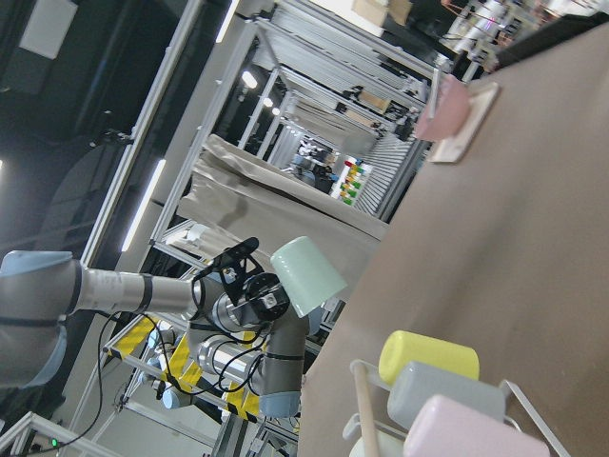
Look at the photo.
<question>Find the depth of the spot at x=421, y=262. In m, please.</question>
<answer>Approximately 1.022 m</answer>
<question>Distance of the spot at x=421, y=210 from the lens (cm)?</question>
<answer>Approximately 122.8 cm</answer>
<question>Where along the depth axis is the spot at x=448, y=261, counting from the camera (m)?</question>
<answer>Approximately 0.869 m</answer>
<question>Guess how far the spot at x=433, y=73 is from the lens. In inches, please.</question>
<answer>Approximately 54.6 in</answer>
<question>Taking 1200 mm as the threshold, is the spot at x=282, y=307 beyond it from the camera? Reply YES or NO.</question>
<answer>NO</answer>
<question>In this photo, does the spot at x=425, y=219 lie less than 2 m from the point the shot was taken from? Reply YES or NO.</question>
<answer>YES</answer>
